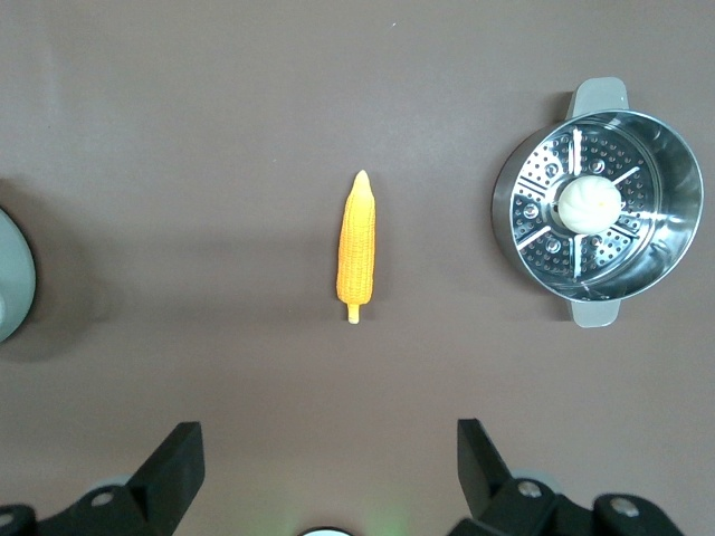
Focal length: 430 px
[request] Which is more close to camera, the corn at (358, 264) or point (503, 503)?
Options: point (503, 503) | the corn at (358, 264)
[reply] point (503, 503)
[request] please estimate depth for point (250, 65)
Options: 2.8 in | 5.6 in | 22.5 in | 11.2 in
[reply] 22.5 in
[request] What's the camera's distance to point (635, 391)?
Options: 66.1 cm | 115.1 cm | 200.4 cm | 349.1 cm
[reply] 66.1 cm
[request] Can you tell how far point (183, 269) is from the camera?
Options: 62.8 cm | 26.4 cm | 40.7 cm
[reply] 62.8 cm
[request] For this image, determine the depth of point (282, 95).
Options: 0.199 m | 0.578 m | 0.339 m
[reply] 0.578 m
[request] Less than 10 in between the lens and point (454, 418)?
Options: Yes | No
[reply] No
